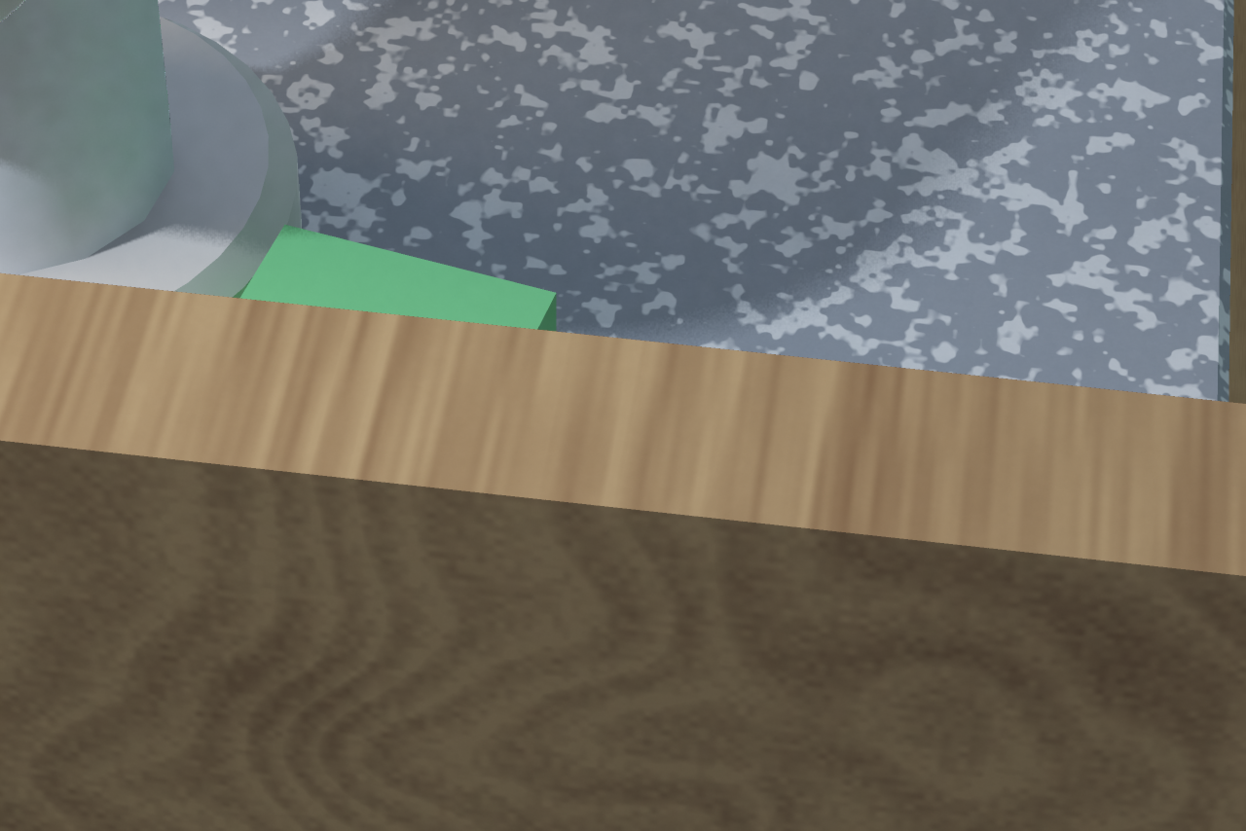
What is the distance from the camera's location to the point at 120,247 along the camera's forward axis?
19.27 inches

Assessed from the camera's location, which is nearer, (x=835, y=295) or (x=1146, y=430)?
(x=1146, y=430)

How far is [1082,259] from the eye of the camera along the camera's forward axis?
0.542 metres

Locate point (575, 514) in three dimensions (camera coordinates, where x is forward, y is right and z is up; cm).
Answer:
(28.8, -0.4, -0.8)

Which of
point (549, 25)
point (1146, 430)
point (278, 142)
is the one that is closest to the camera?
point (1146, 430)

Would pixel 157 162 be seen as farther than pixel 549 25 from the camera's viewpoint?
No

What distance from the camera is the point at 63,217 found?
1.578 feet

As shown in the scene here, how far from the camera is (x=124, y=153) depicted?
1.581 ft

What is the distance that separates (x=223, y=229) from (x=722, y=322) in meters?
0.083

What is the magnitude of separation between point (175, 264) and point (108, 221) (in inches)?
0.45

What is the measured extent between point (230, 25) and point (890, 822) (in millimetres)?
299

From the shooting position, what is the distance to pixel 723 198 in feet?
1.806

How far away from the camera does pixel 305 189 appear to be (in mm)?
550

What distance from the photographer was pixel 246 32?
0.577 metres

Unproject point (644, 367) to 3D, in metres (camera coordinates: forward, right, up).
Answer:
(0.299, 0.002, 0.004)

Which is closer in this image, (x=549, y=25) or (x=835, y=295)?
(x=835, y=295)

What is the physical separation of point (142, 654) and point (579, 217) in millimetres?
246

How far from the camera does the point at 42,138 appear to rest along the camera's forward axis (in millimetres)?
470

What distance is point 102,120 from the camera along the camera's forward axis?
18.69 inches

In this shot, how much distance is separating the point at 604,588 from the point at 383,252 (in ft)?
0.635

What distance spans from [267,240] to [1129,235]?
14.1 cm

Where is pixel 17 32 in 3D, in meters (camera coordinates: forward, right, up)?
(0.455, -0.080, 0.051)

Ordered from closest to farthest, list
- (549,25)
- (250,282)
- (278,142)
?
(250,282) → (278,142) → (549,25)
